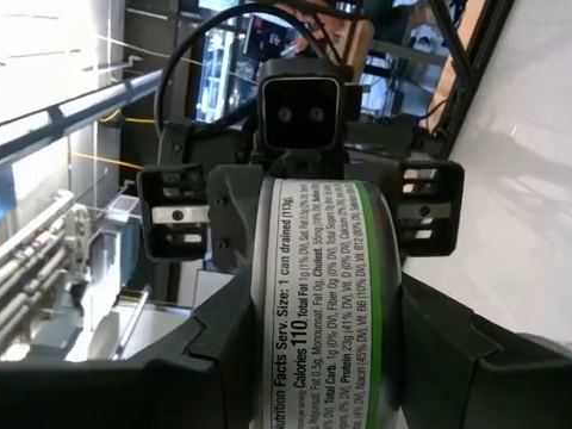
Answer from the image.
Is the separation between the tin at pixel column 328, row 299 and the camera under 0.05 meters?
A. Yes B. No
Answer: B
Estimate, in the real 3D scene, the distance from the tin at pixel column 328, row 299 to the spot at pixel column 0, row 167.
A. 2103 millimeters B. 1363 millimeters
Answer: A
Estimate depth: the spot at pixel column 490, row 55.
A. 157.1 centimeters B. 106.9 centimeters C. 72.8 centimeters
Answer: C
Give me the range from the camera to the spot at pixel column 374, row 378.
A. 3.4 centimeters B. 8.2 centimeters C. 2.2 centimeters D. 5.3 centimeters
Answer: B
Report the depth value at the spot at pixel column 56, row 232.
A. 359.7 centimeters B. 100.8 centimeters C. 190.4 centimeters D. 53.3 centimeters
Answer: A
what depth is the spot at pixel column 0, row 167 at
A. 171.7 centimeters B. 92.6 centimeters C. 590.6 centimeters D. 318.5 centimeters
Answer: A
